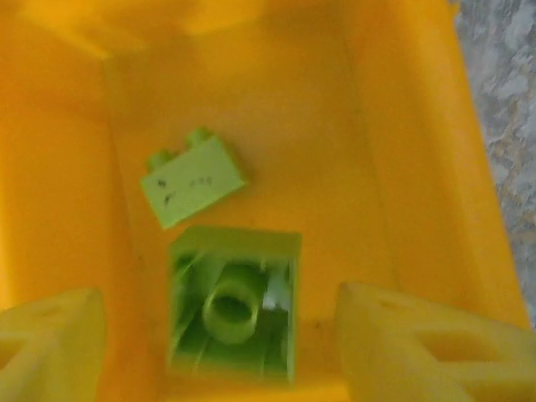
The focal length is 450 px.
the green lego @ [182, 183] measured width (cm) = 1.9
true distance the green lego @ [182, 183] to the orange bin @ [268, 10] (cm) = 7.2
the green lego @ [182, 183] length (cm) = 3.2
